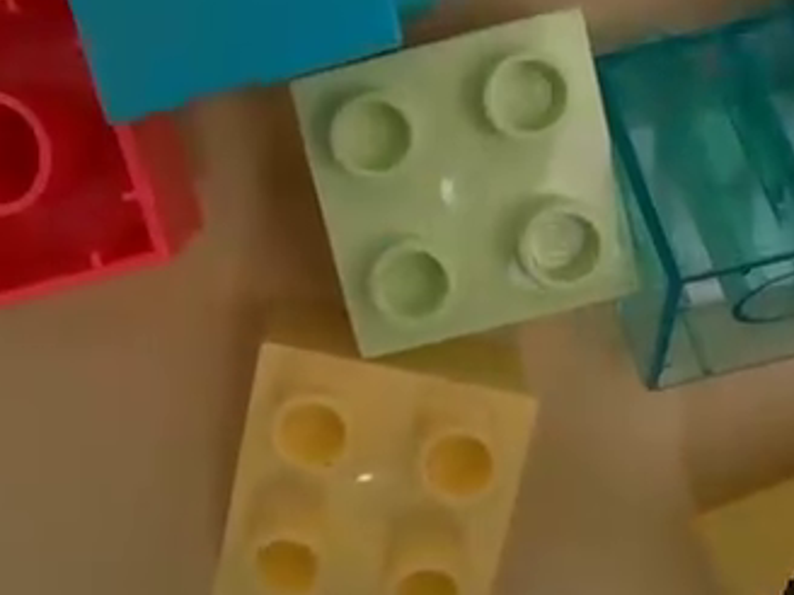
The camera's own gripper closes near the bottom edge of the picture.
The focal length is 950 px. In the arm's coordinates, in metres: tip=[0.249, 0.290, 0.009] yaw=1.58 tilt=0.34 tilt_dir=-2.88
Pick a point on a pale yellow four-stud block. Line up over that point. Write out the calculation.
Pale yellow four-stud block: pixel (374, 509)
Spot straight below the gripper: (375, 531)
Gap right in the image ≈ 0.000 m
Gap up in the image ≈ 0.003 m
Image right, in the arm's axes = (cos(yaw), sin(yaw)) = (cos(1.58), sin(1.58)) = (-0.009, 1.000)
Image up, in the arm's axes = (-sin(yaw), cos(yaw)) = (-1.000, -0.009)
Move = gap right × image right + gap up × image up = 0.000 × (-0.009, 1.000) + 0.003 × (-1.000, -0.009) = (-0.003, 0.000) m
Goal = tip + move = (0.249, 0.290) + (-0.003, 0.000) = (0.246, 0.290) m
Length of the move = √((-0.003)² + 0.000²) = 0.003 m
Lined up before moving (within 0.02 m)? 0.003 < 0.02, so yes
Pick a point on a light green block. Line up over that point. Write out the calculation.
Light green block: pixel (465, 182)
Spot straight below the gripper: (375, 531)
Gap right in the image ≈ 0.010 m
Gap up in the image ≈ 0.041 m
Image right, in the arm's axes = (cos(yaw), sin(yaw)) = (cos(1.58), sin(1.58)) = (-0.009, 1.000)
Image up, in the arm's axes = (-sin(yaw), cos(yaw)) = (-1.000, -0.009)
Move = gap right × image right + gap up × image up = 0.010 × (-0.009, 1.000) + 0.041 × (-1.000, -0.009) = (-0.041, 0.010) m
Goal = tip + move = (0.249, 0.290) + (-0.041, 0.010) = (0.208, 0.300) m
Length of the move = √((-0.041)² + 0.010²) = 0.042 m
Lined up before moving (within 0.02 m)? 0.042 ≥ 0.02, so no
